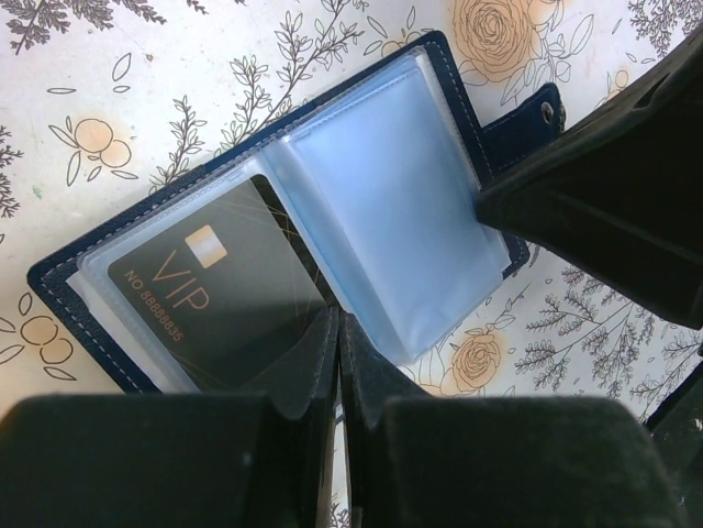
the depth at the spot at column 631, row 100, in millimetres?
Approx. 108 millimetres.
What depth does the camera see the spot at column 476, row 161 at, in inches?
Approx. 6.7 inches.
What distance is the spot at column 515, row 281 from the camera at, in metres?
Approx. 0.196 metres.
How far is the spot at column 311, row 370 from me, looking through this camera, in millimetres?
Approx. 90 millimetres.
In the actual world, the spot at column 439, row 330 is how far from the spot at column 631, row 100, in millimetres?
Approx. 97 millimetres.
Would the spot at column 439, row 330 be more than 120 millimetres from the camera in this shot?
Yes.
